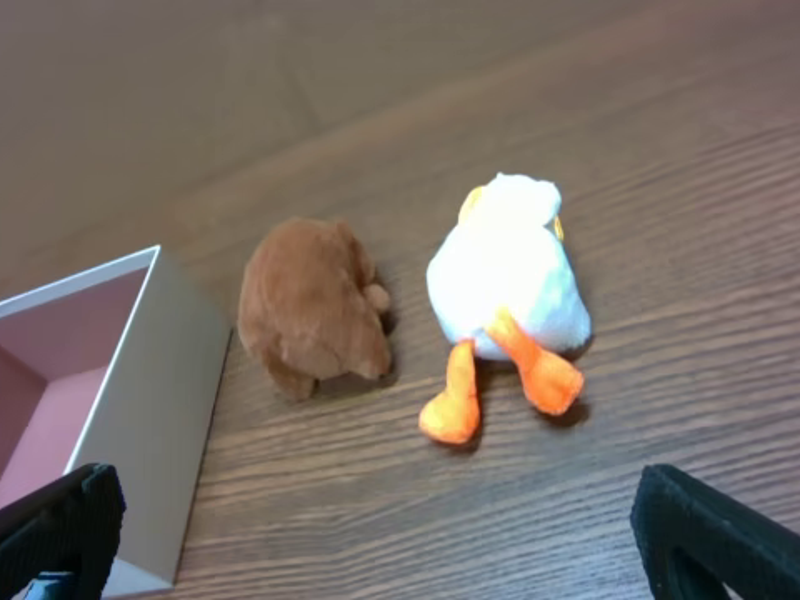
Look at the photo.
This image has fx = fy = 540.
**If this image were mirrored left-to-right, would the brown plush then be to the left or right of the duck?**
right

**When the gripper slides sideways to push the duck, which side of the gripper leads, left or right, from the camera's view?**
right

